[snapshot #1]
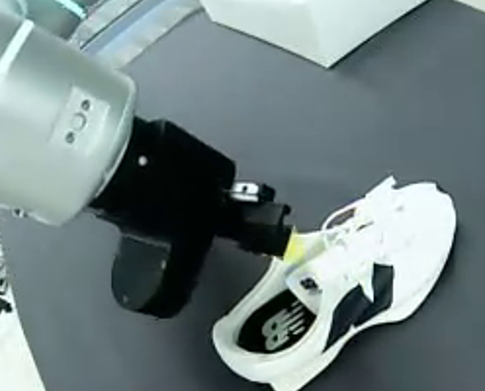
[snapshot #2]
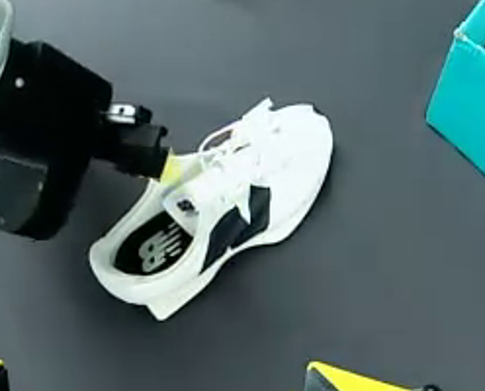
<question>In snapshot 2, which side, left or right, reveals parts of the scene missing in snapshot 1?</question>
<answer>right</answer>
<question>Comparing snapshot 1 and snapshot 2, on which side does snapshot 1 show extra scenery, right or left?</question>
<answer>left</answer>
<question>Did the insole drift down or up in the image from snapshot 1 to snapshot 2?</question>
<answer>up</answer>
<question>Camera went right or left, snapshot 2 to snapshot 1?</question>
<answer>left</answer>
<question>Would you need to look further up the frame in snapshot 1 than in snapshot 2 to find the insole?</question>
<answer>no</answer>
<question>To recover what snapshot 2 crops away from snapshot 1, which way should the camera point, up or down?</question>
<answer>up</answer>
